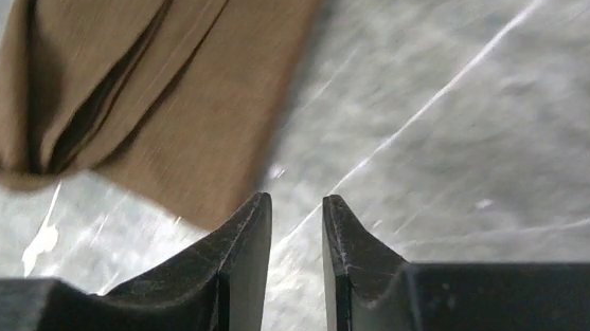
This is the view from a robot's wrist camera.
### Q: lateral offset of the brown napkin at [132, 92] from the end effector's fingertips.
8.9cm to the left, approximately.

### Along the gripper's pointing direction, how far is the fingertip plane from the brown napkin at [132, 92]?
9.2cm ahead.

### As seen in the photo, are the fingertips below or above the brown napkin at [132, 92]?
The fingertips appear below the brown napkin at [132, 92] in the photo.

